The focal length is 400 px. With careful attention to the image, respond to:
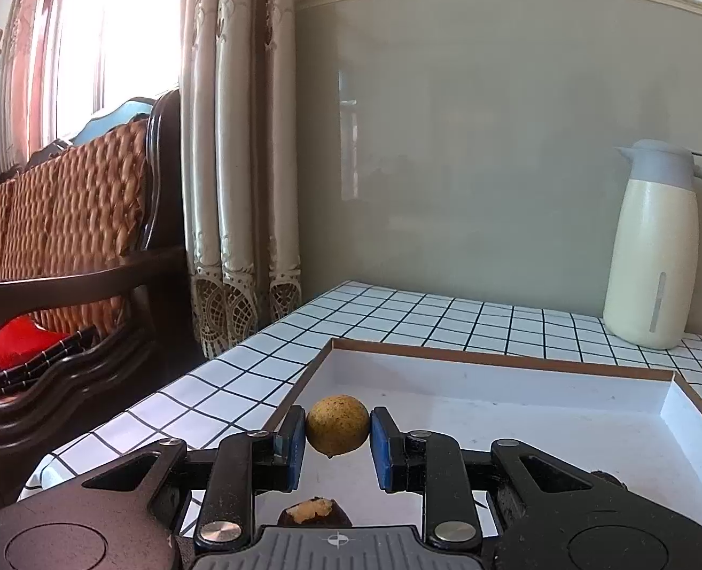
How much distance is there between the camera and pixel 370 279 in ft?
2.330

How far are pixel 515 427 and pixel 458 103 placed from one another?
0.501m

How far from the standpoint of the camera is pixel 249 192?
2.094 feet

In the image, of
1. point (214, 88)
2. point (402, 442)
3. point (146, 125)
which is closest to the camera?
point (402, 442)

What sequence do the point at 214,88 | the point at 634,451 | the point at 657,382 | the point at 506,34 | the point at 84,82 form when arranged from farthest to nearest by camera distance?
1. the point at 84,82
2. the point at 214,88
3. the point at 506,34
4. the point at 657,382
5. the point at 634,451

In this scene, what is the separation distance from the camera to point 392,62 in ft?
1.985

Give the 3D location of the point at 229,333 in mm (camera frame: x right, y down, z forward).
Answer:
(-211, 83, 672)

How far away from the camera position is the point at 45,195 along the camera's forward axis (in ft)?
3.034

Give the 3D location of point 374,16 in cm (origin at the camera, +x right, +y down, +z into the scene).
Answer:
(4.5, -48.1, 59.5)

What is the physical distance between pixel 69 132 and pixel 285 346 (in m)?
1.185

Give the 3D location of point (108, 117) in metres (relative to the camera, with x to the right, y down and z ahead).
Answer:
(-0.621, -0.453, 0.836)

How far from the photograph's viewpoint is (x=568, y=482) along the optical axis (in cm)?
7.3

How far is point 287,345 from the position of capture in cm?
44.6

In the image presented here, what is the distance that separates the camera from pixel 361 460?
0.256 metres

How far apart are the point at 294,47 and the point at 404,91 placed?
208mm

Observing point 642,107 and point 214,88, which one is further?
point 214,88

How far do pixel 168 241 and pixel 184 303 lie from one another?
124 millimetres

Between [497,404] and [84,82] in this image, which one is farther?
[84,82]

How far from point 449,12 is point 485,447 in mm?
646

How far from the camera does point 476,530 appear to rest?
5.8cm

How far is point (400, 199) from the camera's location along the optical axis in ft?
2.155

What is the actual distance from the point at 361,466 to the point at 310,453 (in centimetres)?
3.7

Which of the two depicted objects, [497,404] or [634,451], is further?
[497,404]
